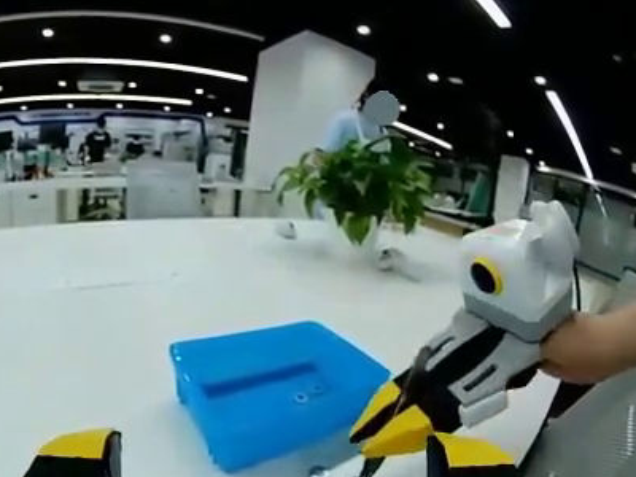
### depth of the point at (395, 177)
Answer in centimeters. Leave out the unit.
76.5

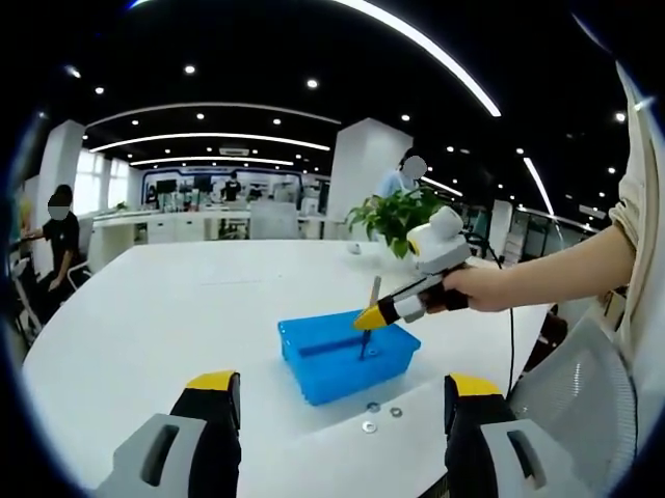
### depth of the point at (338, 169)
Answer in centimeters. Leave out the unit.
358.3

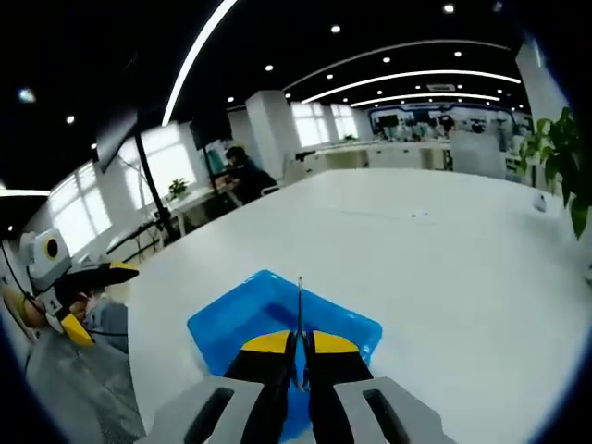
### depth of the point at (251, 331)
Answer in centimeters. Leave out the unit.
21.7

